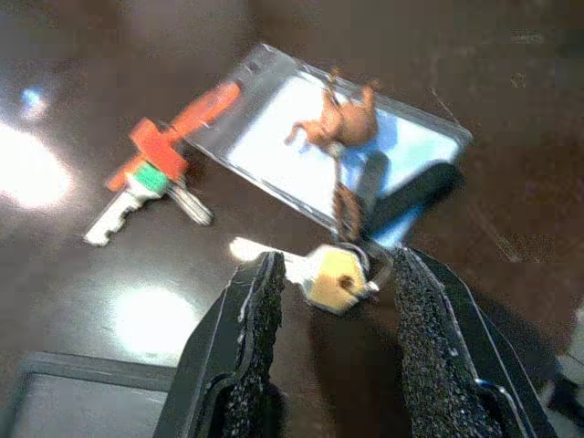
Q: Please report how much more distance separates the camera from point (x=85, y=134) than from point (x=380, y=112). Reply in plain English.
A: Point (x=85, y=134) is farther by 1.1 inches.
Q: Point (x=205, y=100): more than 3 inches from the lens or not? Reply YES or NO.
A: YES
Q: How far do you reckon point (x=85, y=134) is from point (x=205, y=100)? Reply in plain English.
A: About 2.5 inches.
Q: Need depth of point (x=185, y=315) from the camera. Reply in plain English.
A: Around 5.4 inches.
